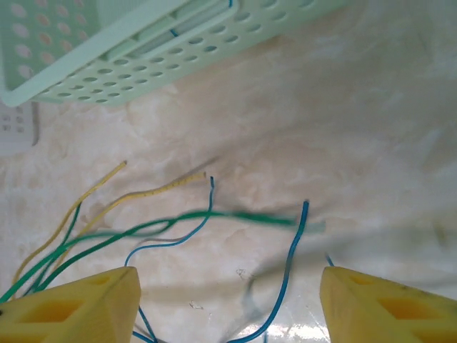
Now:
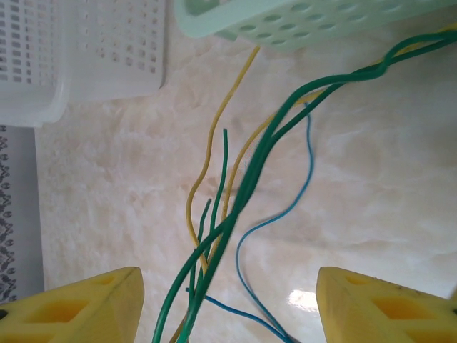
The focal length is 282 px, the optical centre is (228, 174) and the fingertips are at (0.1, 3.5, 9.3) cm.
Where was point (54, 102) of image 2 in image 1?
out of view
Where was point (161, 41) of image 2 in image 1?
[28, 105]
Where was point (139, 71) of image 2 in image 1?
[6, 133]
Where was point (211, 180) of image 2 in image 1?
[83, 218]
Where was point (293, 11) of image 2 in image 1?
[88, 82]
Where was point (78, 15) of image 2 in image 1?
out of view
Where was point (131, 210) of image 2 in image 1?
[20, 263]
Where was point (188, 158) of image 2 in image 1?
[63, 202]
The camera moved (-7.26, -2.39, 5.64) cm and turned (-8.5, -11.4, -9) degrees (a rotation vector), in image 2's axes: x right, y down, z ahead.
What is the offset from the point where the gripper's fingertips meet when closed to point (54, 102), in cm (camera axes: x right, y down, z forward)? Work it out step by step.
Same point in image 1: out of view, so can't triangulate
Estimated depth ~ 18.9 cm
Right of the camera ~ -11.8 cm
Down from the camera ~ -4.9 cm
From the fingertips = (right, down, depth) - fingertips = (-11.8, -4.9, 18.9) - (0.1, 3.5, 9.3) = (-11.9, -8.4, 9.6) cm
Between the fingers? no
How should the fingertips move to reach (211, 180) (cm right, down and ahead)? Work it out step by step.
Same point in image 1: (83, 218)
Lens distortion: small
With the camera's turn undone = (83, 218) rotated by (8.5, 11.4, 9) degrees = (147, 157)
Parallax in x = 147 - 211 = -64 px
Pixels from centre = 147 - 228 = -81 px
Depth = (focal length * move right - pixels from centre * move ahead) / parallax = (282 * (-7.26) - (-81) * 5.64) / (-64) = (-2047.32 - (-456.84)) / (-64) = -1590.48 / (-64) = 24.9 cm
Right of the camera = (x - centre x) * depth / focal length = (211 - 228) * 24.9 / 282 = -1.5 cm
Down from the camera = (y - centre y) * depth / focal length = (180 - 174) * 24.9 / 282 = 0.5 cm
From the fingertips = (right, down, depth) - fingertips = (-1.5, 0.5, 24.9) - (0.1, 3.5, 9.3) = (-1.6, -3.0, 15.6) cm
Between the fingers? no
